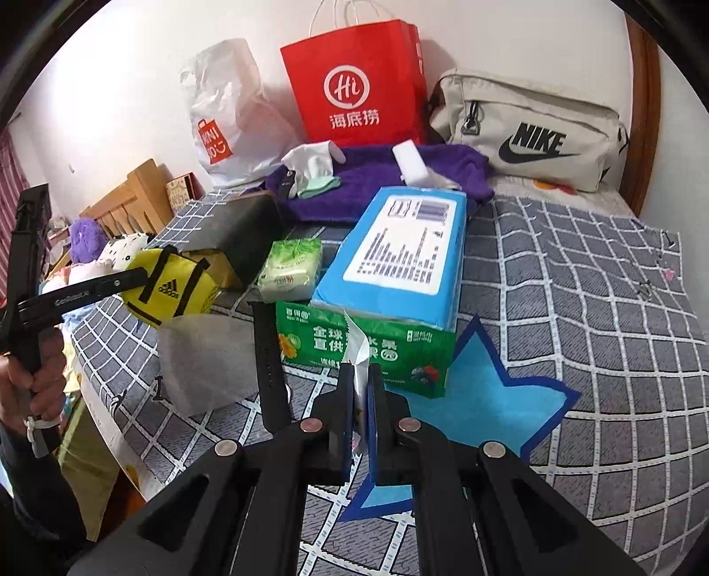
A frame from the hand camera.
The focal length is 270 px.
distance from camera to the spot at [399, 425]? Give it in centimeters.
7.3 centimeters

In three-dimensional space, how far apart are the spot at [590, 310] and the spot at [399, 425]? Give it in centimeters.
22.4 centimeters

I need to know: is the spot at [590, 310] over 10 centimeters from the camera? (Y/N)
Y

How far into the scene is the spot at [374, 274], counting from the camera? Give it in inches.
7.1 inches

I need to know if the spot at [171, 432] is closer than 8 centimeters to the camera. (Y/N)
N

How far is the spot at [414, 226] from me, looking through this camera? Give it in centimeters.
20.6 centimeters

